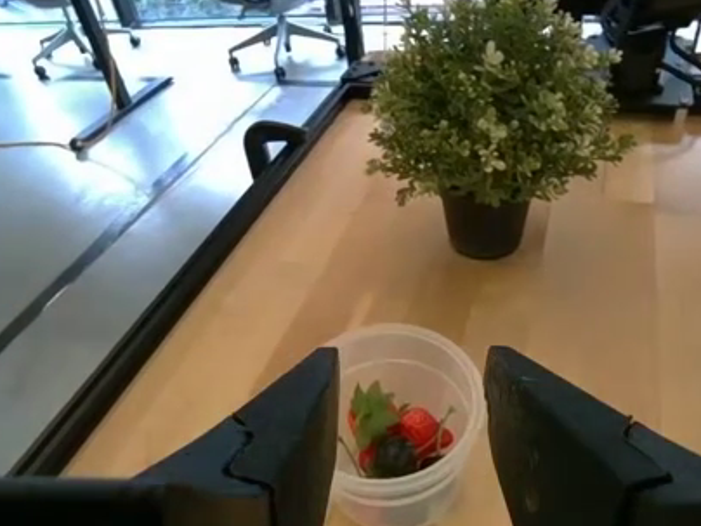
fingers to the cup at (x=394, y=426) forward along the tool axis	19.3 cm.
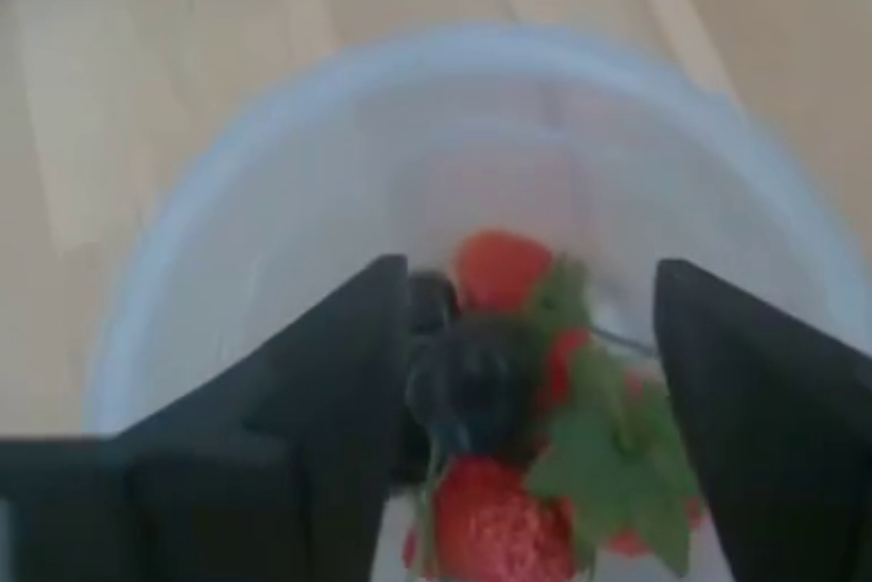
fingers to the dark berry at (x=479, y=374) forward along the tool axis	2.3 cm.
